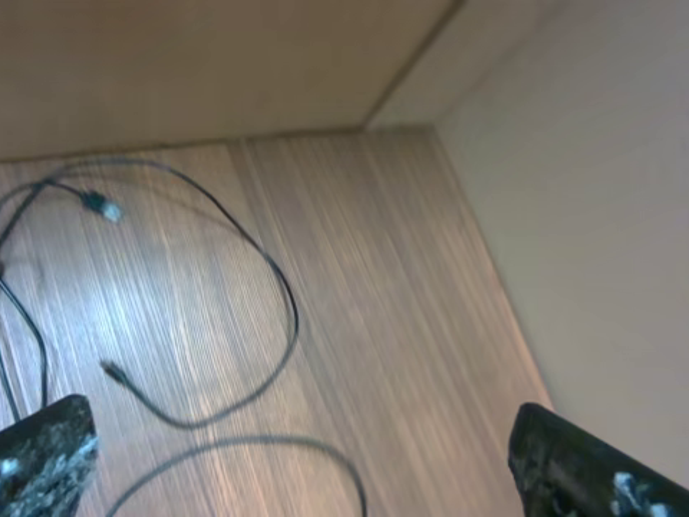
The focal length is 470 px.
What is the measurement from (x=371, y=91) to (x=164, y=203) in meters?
0.235

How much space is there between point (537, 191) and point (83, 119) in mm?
443

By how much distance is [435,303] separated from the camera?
52.3 cm

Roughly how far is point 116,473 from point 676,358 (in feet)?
1.586

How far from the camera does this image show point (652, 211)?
16.68 inches

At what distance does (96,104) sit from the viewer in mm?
343

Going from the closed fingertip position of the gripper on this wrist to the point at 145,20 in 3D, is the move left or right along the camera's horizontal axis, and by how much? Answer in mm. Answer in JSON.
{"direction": "left", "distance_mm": 121}

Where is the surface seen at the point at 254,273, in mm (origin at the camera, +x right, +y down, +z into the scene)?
(-87, 14, 443)

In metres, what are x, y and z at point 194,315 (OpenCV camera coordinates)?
(-0.134, 0.050, 0.405)

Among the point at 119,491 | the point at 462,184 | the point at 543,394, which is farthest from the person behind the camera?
the point at 462,184

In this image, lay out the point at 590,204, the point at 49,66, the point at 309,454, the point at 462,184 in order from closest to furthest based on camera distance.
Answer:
the point at 49,66, the point at 309,454, the point at 590,204, the point at 462,184

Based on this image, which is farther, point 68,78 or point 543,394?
point 543,394

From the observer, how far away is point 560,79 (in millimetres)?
461

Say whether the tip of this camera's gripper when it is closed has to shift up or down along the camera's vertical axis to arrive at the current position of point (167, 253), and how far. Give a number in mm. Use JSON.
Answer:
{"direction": "up", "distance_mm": 39}

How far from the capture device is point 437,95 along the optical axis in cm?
53.3

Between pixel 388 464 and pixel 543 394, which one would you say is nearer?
pixel 388 464

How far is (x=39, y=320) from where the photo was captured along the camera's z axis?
0.351m

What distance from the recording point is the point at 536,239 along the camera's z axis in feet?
1.729

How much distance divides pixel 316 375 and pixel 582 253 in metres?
0.294

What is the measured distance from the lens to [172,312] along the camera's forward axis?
0.398 metres

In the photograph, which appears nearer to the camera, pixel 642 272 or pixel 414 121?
pixel 642 272

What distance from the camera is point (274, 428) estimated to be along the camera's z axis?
1.319 ft

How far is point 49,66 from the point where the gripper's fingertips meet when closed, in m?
0.317

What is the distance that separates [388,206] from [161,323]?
28.2 cm

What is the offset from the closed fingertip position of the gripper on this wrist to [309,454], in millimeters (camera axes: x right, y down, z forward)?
(-23, 139, 312)

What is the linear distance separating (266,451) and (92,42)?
0.337 m

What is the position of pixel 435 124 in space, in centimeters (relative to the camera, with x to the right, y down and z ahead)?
(11.5, -17.1, 60.3)
